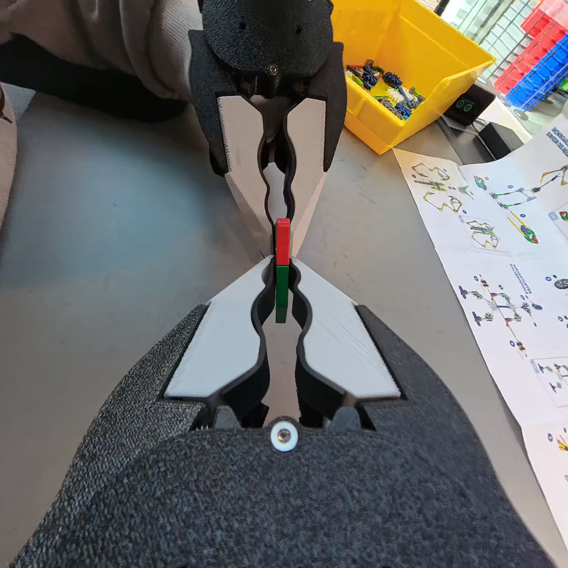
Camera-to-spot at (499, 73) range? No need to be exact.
352 centimetres
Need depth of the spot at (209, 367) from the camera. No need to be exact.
7 centimetres
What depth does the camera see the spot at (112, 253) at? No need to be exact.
17 centimetres
